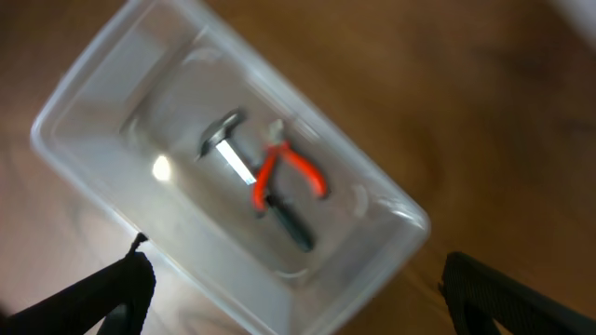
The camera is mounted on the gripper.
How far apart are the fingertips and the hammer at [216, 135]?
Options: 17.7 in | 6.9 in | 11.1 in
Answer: 11.1 in
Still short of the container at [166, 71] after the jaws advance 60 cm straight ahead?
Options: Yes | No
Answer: No
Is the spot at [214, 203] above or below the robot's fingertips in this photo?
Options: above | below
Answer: above
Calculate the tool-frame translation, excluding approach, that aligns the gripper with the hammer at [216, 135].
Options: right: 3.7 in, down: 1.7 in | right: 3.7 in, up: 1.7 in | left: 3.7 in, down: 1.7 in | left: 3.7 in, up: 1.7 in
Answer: left: 3.7 in, down: 1.7 in
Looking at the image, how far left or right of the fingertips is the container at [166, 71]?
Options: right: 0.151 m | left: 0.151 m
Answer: left: 0.151 m
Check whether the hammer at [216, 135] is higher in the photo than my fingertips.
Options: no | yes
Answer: yes
